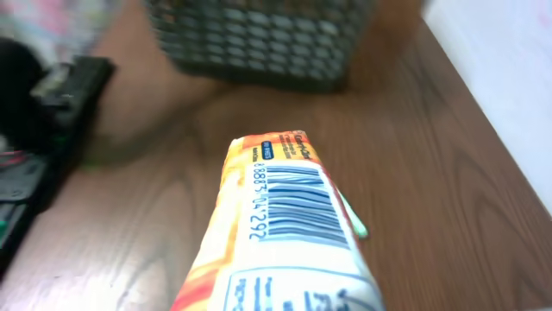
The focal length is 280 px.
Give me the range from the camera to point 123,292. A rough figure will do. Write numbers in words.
Thirty-one centimetres

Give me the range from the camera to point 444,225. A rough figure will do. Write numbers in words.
Forty centimetres

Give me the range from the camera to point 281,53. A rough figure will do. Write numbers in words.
Forty-five centimetres

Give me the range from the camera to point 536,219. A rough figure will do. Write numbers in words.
Forty-three centimetres

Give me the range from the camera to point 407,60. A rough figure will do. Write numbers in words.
Sixty-six centimetres

